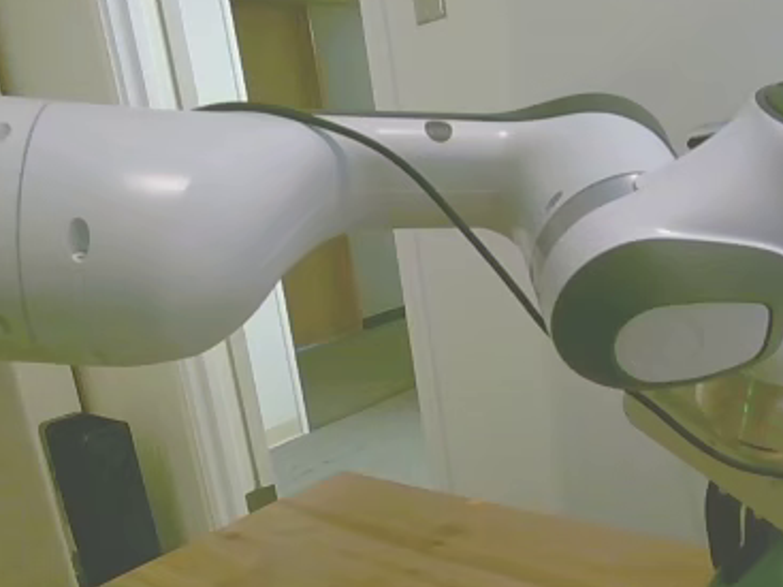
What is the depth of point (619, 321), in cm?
35.9
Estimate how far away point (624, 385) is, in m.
0.387
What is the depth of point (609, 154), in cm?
40.3
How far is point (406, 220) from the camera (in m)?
0.449
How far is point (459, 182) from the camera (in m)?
0.443
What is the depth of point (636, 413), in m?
0.560
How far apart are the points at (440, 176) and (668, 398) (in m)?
0.207
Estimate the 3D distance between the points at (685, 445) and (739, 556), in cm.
8.9
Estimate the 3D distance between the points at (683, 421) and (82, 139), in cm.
37.1
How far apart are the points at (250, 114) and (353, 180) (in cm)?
6.2
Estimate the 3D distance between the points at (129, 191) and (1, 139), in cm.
5.1
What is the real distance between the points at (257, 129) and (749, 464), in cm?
33.1
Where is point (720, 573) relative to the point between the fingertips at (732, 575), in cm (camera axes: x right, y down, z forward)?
-1.1, -0.3, -0.7
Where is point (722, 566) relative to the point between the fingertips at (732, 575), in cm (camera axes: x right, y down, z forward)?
-1.2, -0.9, -1.3
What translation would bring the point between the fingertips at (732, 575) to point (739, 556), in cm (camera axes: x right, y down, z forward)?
-0.7, -2.1, -3.4
